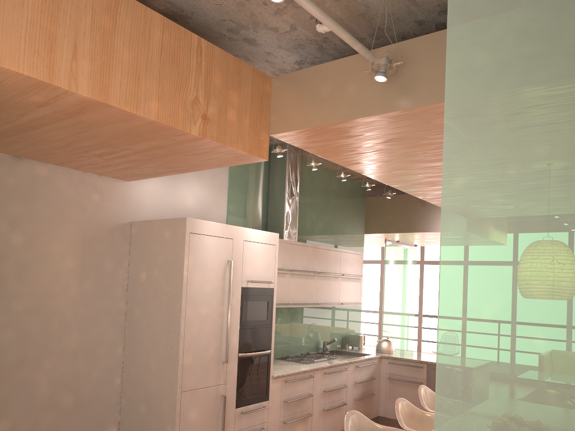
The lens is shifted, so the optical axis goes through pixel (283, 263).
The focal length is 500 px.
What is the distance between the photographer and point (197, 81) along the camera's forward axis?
285 centimetres

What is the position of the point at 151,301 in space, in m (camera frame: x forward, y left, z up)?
(4.12, 1.10, -0.32)

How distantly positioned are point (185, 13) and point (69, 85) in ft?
3.61

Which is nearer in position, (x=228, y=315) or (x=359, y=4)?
(x=359, y=4)

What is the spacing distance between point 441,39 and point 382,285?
32.4 ft

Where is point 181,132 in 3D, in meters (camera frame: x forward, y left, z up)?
(2.82, 0.58, 0.74)

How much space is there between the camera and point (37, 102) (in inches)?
95.5

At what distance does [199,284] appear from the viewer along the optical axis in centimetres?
403

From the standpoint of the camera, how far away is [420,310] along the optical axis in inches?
458

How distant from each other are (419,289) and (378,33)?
9.17 metres

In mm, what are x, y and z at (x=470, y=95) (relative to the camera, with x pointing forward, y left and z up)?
(1506, -568, 512)

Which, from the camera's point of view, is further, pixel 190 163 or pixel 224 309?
pixel 224 309

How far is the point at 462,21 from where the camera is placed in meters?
1.54

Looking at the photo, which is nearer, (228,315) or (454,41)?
(454,41)

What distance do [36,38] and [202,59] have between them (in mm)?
987

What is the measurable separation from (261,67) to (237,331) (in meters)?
2.20

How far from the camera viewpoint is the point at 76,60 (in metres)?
2.27

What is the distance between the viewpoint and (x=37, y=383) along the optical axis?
3716mm

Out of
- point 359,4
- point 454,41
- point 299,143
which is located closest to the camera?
point 454,41

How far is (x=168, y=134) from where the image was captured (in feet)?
9.43

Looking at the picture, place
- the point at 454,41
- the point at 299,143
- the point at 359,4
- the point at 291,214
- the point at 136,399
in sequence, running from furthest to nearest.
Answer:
the point at 291,214, the point at 136,399, the point at 299,143, the point at 359,4, the point at 454,41

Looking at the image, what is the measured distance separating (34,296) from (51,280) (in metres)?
0.17

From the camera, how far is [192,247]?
397 cm
